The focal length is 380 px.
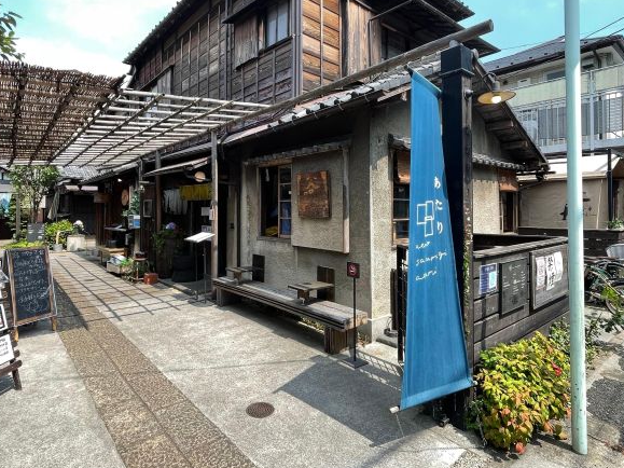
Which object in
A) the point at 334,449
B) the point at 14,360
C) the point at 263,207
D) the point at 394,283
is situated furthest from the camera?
the point at 263,207

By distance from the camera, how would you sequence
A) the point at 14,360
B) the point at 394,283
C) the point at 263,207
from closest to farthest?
the point at 14,360 < the point at 394,283 < the point at 263,207

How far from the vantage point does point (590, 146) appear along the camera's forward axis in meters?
11.4

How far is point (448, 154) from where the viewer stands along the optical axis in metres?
3.98

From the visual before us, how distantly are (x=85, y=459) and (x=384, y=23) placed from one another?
12.5m

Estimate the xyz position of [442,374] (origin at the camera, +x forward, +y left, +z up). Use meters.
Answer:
(3.88, -1.24, -1.33)

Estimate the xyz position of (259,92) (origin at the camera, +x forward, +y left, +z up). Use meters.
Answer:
(10.35, 1.54, 4.08)

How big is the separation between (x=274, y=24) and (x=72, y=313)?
8768 mm

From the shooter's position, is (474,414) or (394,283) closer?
(474,414)

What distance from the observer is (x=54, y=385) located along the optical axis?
4.76m

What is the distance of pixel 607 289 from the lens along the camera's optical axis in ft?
19.8

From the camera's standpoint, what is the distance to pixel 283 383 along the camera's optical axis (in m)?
5.01

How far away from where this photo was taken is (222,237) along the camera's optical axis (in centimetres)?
1021

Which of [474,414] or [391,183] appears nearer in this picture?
[474,414]

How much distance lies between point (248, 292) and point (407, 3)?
925 cm

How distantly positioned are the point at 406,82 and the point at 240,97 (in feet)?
21.8

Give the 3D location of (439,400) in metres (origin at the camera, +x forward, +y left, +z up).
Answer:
(4.36, -1.35, -1.77)

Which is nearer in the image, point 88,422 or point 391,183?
point 88,422

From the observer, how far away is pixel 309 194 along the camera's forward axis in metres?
6.88

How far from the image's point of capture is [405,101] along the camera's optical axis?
20.9ft

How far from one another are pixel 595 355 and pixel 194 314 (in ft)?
22.8

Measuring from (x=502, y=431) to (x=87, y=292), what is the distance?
9.52 meters

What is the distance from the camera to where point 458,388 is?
13.0 feet
